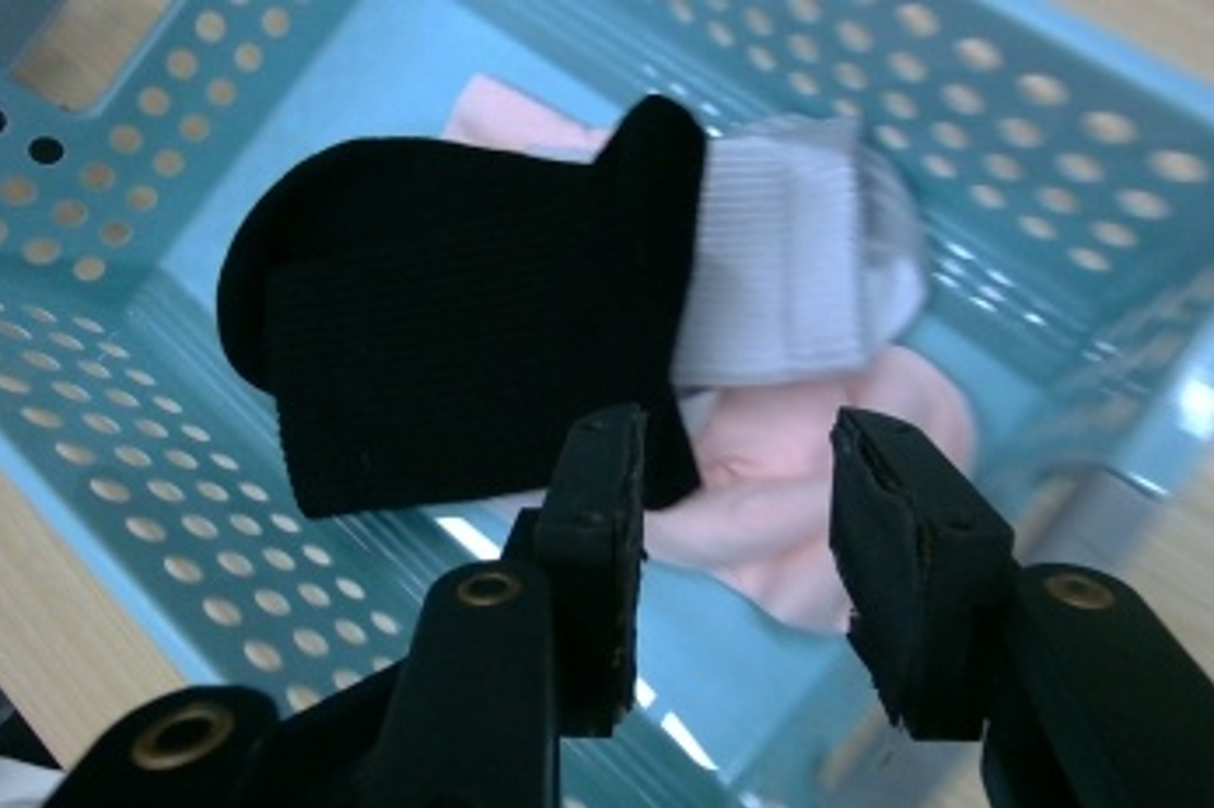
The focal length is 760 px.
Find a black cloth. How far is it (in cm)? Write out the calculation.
Position in the image: (453, 281)
Edge pixels: (459, 147), (469, 493)
Apparent span = sqrt((469 - 459)^2 + (493 - 147)^2) = 346 px
Real span ≈ 9.9 cm
Distance from the camera = focal length * real span / apparent span = 760 * 9.9 / 346 = 21.7 cm
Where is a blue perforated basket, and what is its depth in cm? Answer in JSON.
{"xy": [1131, 208], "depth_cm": 16.4}
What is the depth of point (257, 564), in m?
0.20
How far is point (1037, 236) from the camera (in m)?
0.20
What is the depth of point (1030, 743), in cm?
6.8
